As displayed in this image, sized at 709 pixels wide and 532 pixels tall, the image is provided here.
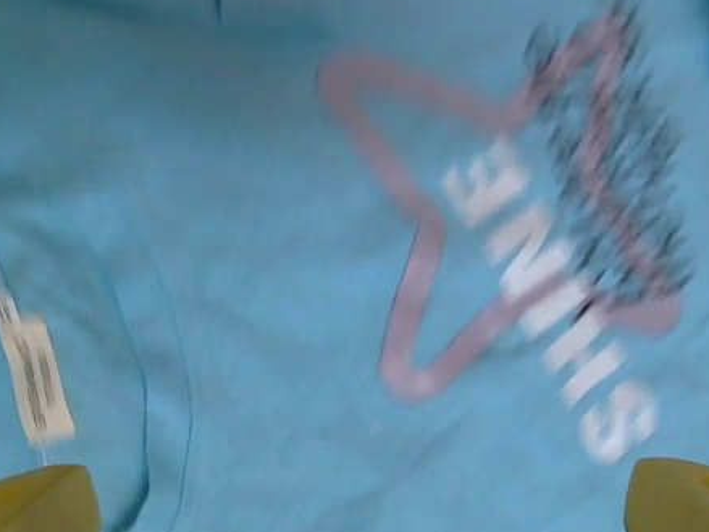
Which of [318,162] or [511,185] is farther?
[511,185]

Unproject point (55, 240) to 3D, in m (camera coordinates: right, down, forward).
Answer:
(-0.101, -0.009, 0.211)

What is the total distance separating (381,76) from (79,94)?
110mm

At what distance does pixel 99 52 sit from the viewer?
216 millimetres

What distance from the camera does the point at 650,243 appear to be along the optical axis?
275mm

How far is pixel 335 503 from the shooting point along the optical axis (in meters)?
0.23

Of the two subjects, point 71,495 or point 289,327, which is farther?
point 289,327

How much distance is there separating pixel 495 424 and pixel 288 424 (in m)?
0.08

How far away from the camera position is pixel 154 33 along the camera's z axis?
0.22 metres

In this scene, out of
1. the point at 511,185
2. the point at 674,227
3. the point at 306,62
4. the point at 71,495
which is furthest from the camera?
the point at 674,227

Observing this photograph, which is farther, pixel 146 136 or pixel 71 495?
pixel 146 136

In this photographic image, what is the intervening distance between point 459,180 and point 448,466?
11.3 centimetres

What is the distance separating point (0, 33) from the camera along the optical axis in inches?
8.18

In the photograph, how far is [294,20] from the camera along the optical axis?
0.23 metres

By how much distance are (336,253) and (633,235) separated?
13.3 centimetres

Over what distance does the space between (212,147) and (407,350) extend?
0.10 m

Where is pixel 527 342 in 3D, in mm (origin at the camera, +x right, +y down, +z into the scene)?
(70, 31, 257)

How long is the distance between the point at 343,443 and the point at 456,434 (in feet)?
0.15

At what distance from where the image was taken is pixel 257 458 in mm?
227

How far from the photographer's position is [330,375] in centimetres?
23.5

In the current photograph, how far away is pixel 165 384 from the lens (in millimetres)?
219

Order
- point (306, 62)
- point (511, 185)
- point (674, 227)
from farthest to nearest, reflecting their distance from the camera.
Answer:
1. point (674, 227)
2. point (511, 185)
3. point (306, 62)

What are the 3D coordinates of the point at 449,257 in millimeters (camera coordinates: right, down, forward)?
(38, -3, 249)
